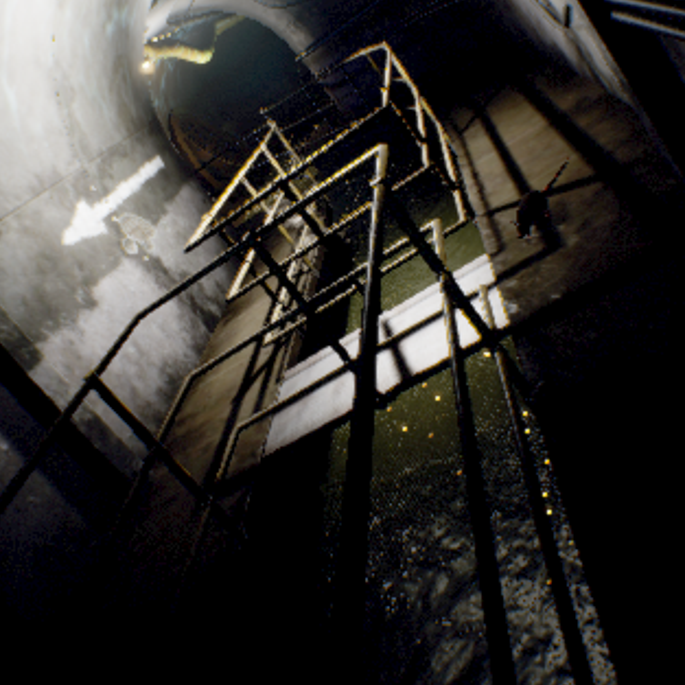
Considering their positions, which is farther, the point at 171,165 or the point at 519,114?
the point at 171,165

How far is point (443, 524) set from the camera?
4650 millimetres

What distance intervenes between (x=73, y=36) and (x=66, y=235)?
216cm

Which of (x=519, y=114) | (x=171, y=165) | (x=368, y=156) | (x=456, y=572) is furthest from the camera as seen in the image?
(x=171, y=165)

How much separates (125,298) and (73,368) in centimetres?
125

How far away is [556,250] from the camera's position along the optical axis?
430cm

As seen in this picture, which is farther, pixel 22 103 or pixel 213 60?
pixel 213 60

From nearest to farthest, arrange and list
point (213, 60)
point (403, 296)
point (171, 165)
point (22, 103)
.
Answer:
point (22, 103)
point (403, 296)
point (171, 165)
point (213, 60)

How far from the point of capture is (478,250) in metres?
7.65

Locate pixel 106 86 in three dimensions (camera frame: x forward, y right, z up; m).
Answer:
(7.61, -2.70, 2.93)

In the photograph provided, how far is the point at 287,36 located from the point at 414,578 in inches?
473

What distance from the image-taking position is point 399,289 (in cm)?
816

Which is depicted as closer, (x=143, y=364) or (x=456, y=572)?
(x=456, y=572)

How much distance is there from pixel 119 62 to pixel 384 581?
21.8 feet

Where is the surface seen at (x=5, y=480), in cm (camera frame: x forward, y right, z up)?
(453, -219, -88)

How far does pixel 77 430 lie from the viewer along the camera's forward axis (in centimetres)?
499

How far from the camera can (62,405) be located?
4.95 m

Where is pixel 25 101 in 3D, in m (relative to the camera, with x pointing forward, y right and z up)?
(5.94, -2.84, 2.16)

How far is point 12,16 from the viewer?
543cm

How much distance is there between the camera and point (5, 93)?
18.4 ft

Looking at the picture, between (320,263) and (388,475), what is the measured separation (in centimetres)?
293

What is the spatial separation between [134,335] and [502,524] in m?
3.77

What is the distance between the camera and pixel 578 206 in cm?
458
